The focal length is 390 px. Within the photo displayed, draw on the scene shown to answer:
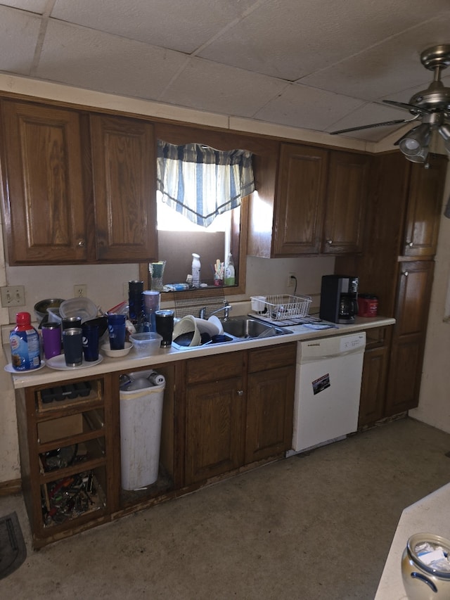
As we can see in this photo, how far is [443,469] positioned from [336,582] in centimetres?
132

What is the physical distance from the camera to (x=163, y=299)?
2674 millimetres

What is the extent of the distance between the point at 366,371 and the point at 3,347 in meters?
2.47

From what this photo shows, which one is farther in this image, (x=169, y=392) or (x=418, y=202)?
(x=418, y=202)

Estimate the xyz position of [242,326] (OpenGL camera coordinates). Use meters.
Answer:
(0.13, -0.20, -2.91)

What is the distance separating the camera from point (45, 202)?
1.97 meters

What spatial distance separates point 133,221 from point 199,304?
2.75 feet

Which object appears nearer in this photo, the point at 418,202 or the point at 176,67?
the point at 176,67

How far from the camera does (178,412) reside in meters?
2.20

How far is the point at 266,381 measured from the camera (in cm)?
248

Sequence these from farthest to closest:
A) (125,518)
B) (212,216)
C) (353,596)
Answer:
1. (212,216)
2. (125,518)
3. (353,596)

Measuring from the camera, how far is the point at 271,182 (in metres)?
2.73

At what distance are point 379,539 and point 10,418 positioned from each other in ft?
7.06

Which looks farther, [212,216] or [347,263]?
[347,263]

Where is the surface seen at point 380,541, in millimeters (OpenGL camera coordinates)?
(813, -1259, -2051)

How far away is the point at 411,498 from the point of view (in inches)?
93.6

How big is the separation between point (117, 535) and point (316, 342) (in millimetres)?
1598

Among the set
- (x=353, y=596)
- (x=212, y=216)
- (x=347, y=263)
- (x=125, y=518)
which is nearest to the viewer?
(x=353, y=596)

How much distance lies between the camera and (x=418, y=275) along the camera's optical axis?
313 centimetres

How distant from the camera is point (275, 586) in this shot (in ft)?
5.81

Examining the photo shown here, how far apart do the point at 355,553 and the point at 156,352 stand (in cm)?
143

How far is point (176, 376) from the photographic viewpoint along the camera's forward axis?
7.07 ft

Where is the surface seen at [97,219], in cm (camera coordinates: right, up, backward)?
(-68, 43, -211)
